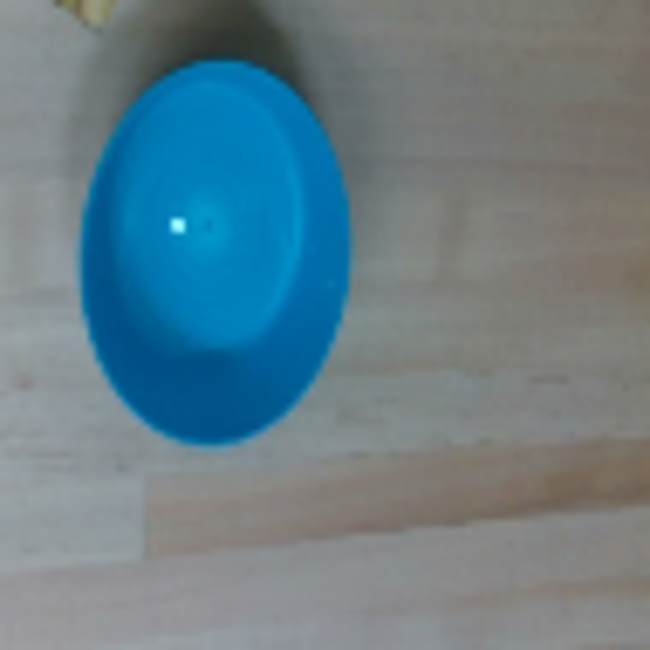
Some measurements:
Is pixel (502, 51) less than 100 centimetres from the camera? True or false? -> True
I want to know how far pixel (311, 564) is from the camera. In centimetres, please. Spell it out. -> Forty-six centimetres
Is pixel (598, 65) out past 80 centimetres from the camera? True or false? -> False
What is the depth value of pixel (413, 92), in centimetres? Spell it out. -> Forty-one centimetres
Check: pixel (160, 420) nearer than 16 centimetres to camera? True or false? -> False
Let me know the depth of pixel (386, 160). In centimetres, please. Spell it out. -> Forty-one centimetres
